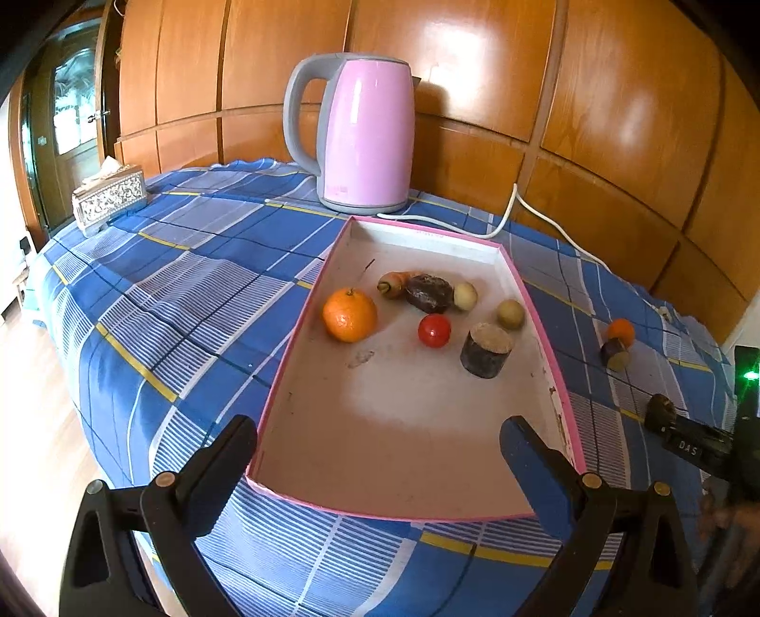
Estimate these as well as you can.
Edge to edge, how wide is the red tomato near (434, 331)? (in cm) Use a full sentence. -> From the image, the width of the red tomato near (434, 331) is estimated at 2.5 centimetres.
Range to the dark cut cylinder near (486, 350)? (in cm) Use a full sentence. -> Relative to the camera, the dark cut cylinder near (486, 350) sits at a depth of 18.6 centimetres.
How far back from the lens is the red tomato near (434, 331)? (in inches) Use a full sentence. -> Seen from the camera, the red tomato near (434, 331) lies at a depth of 8.1 inches.
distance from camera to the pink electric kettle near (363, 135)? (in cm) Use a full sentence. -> The camera is separated from the pink electric kettle near (363, 135) by 31.4 centimetres.
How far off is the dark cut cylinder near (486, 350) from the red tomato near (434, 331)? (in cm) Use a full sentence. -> The vector from the red tomato near (434, 331) to the dark cut cylinder near (486, 350) has a length of 4.0 centimetres.
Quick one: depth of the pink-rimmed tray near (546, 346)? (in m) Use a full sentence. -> In this image, the depth of the pink-rimmed tray near (546, 346) is roughly 0.199 metres.
